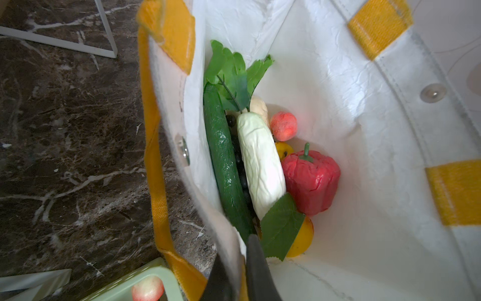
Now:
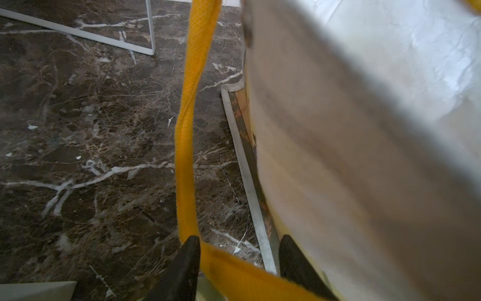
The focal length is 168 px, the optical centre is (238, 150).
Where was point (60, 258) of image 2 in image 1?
[55, 253]
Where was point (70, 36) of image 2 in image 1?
[24, 41]
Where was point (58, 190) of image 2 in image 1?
[43, 200]
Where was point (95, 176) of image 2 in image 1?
[74, 185]
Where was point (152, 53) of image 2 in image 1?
[114, 55]
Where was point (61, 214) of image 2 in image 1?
[49, 219]
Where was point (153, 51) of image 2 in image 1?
[116, 53]
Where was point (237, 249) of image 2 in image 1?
[200, 234]
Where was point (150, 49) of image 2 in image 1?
[111, 51]
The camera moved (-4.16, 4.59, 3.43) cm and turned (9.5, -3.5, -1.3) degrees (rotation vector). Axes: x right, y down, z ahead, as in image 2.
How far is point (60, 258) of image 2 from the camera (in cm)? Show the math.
Match in image 1: (55, 253)
Lens distortion: small, but non-square pixels can throw off triangulation
Estimated depth ~ 14.5 cm
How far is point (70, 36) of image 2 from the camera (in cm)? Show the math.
Match in image 1: (24, 41)
Lens distortion: small, but non-square pixels can throw off triangulation
Estimated depth ~ 24.0 cm
